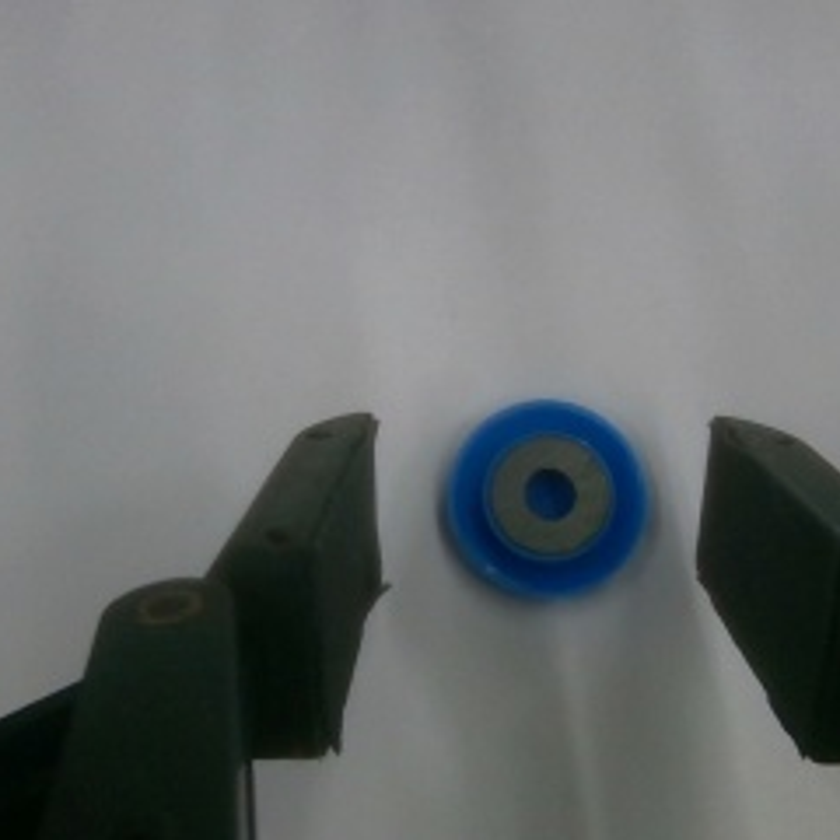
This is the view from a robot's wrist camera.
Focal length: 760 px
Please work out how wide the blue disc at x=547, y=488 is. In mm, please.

Maybe 30 millimeters.

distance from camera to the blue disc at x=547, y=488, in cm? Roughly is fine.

It's roughly 12 centimeters from the lens.

